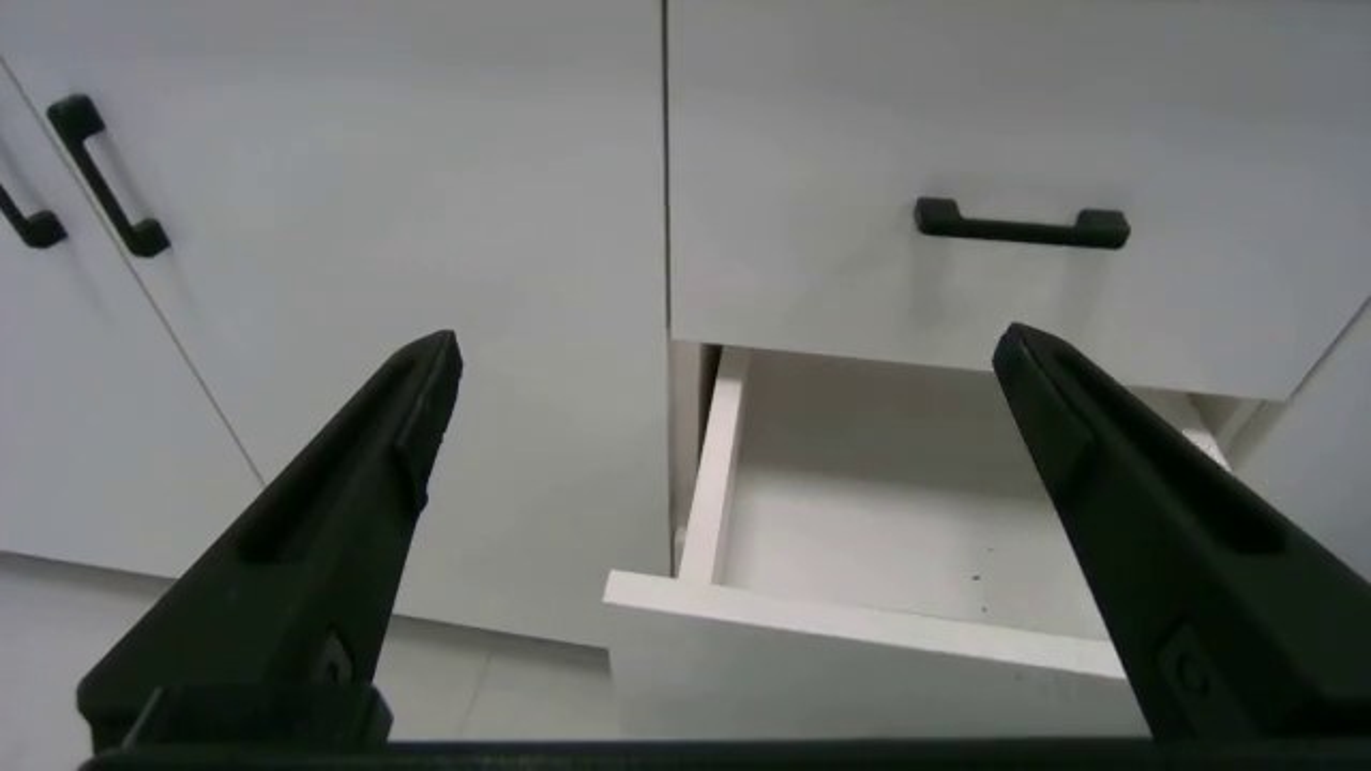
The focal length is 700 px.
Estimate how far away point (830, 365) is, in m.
0.688
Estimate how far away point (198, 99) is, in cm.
40.1
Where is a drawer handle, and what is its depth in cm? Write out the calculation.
Position in the image: (1102, 228)
Edges: (914, 215), (1130, 231)
Apparent size = sqrt((1130 - 914)^2 + (231 - 215)^2) = 217 px
Physical size: about 10.7 cm
Distance from the camera = focal length * physical size / apparent size = 700 * 10.7 / 217 = 34.5 cm
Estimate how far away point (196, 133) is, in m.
0.416
